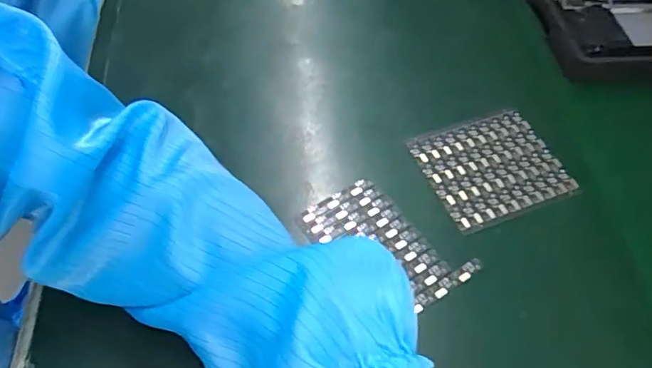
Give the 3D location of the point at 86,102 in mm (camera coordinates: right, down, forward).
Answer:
(-131, -45, 282)

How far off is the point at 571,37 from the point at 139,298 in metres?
0.401

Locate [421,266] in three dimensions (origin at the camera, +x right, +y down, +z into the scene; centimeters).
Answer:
(6.1, 5.3, 33.1)

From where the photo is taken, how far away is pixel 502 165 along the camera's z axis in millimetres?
377

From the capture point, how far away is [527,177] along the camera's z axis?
373mm

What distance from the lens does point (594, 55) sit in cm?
43.3

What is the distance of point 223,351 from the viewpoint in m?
0.240

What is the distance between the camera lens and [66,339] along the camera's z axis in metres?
0.307

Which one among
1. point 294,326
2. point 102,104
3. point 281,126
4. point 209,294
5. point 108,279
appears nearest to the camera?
point 294,326

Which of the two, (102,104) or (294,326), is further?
(102,104)

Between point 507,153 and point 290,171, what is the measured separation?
16.7cm

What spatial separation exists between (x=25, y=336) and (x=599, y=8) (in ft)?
1.681

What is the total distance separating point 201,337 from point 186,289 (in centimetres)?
2.4

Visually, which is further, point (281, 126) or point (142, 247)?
point (281, 126)

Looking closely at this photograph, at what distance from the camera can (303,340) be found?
0.686 feet

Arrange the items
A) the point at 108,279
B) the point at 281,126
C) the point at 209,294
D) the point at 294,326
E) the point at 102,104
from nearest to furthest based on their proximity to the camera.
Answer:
the point at 294,326 < the point at 209,294 < the point at 108,279 < the point at 102,104 < the point at 281,126

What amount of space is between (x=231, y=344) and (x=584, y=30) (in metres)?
0.394

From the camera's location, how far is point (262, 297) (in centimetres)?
22.9

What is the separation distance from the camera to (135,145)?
0.285 meters

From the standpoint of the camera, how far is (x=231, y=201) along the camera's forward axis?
27.1cm

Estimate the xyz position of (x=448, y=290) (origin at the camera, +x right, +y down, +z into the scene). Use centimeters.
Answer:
(7.6, 6.7, 32.2)

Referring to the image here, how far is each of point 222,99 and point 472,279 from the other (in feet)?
0.761

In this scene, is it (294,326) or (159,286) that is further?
(159,286)
